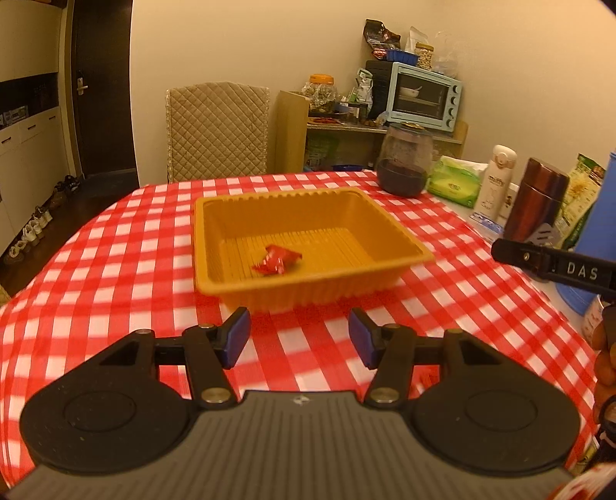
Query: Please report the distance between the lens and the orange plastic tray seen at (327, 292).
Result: Roughly 0.329m.
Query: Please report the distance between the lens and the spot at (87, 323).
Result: Roughly 0.266m.
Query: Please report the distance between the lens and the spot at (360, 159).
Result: Roughly 1.586m.
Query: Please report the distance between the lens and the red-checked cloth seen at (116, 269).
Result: Roughly 0.354m.
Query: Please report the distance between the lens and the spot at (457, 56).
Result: Roughly 1.136m.
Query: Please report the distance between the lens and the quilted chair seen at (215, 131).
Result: Roughly 1.096m.
